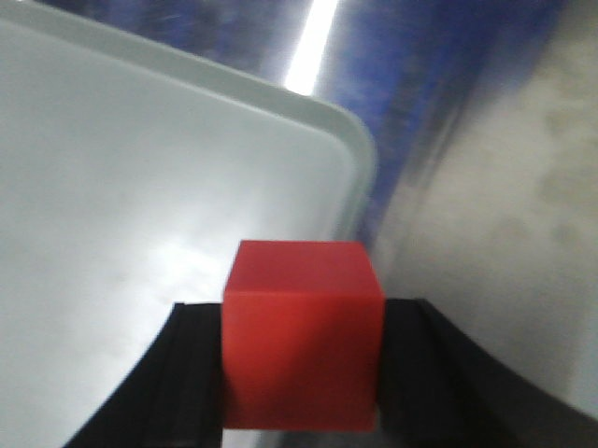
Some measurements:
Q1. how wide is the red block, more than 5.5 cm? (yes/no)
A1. No.

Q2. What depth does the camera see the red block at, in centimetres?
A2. The camera sees the red block at a depth of 9.7 cm.

